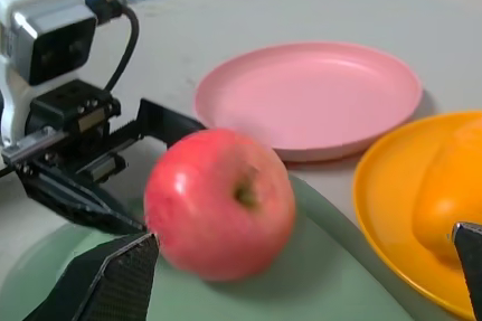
What would you say the width of the apple is?
(a) 576 millimetres
(b) 152 millimetres
(c) 296 millimetres
(d) 78 millimetres
(d) 78 millimetres
